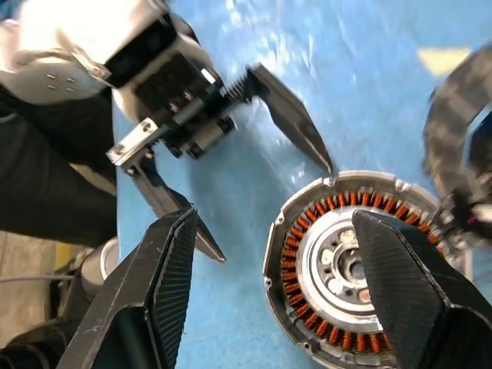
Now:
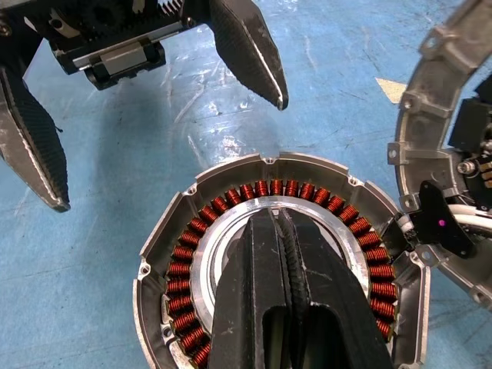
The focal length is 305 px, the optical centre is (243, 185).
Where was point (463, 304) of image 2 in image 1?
out of view
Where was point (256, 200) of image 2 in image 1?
[328, 214]
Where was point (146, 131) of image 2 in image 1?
[226, 155]
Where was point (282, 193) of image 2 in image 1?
[346, 203]
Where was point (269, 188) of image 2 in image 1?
[335, 201]
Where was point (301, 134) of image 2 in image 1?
[354, 129]
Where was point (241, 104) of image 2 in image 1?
hidden
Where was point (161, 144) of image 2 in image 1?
[241, 163]
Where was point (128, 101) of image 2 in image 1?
hidden
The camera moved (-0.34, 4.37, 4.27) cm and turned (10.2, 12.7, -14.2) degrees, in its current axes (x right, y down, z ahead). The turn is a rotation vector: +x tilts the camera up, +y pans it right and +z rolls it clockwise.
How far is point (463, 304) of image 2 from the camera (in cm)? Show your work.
Same point in image 1: out of view, so can't triangulate
Estimated depth ≈ 11.9 cm
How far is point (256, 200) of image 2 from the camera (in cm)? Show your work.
Same point in image 1: (328, 214)
Lens distortion: small
Corrected for the turn = (328, 214) rotated by (-10.2, -12.7, 14.2) degrees = (244, 280)
Shift in y = 280 − 200 = 80 px
Pixels from centre = 280 − 185 = 95 px
Depth = (focal length × move down − pixels from centre × move ahead) ÷ shift = (305 × 4.37 − 95 × 4.27) ÷ 80 = (1332.85 − 405.65) ÷ 80 = 927.2 ÷ 80 = 11.6 cm
